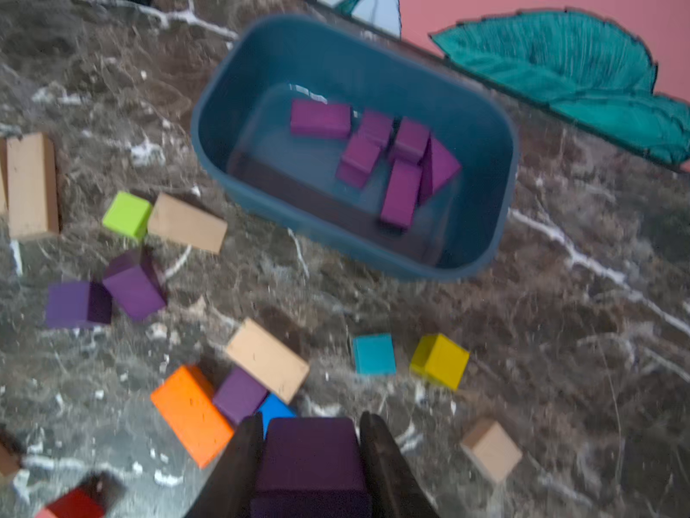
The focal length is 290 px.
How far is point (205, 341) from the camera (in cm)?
24.3
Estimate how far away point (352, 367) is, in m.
0.248
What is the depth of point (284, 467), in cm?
7.4
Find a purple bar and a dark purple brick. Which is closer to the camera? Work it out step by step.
Purple bar: pixel (404, 182), depth ≈ 27.3 cm
Dark purple brick: pixel (130, 279), depth ≈ 22.5 cm
Comparison: 22.5 < 27.3
Closer: dark purple brick
